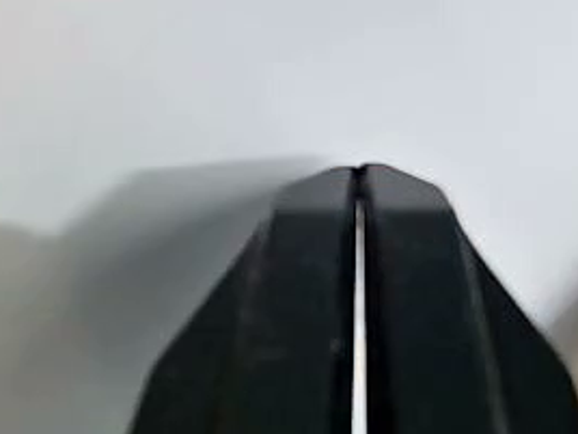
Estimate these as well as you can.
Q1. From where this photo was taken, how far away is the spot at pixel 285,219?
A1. I'd estimate 8.2 cm.

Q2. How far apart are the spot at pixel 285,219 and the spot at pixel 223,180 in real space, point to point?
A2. Around 1.4 cm.

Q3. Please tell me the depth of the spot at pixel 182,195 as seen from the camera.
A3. The camera is 8.9 cm from the spot at pixel 182,195.

